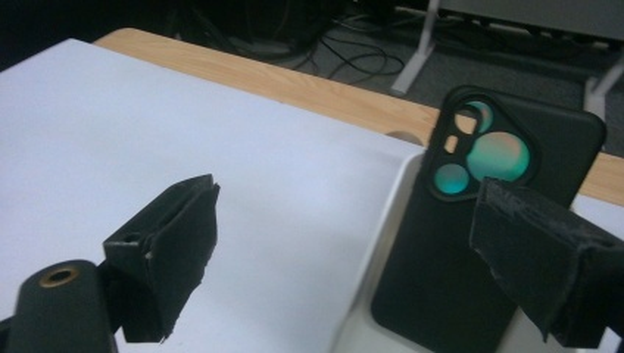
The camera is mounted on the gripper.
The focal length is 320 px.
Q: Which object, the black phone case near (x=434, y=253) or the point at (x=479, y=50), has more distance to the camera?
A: I'd go with the point at (x=479, y=50).
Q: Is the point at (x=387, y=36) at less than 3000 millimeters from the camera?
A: yes
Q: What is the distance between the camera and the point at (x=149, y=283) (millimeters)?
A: Approximately 64 millimeters.
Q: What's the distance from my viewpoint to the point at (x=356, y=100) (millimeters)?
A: The point at (x=356, y=100) sits about 430 millimeters away.
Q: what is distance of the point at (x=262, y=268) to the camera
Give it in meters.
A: Approximately 0.258 meters.
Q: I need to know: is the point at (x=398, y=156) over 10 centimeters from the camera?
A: yes
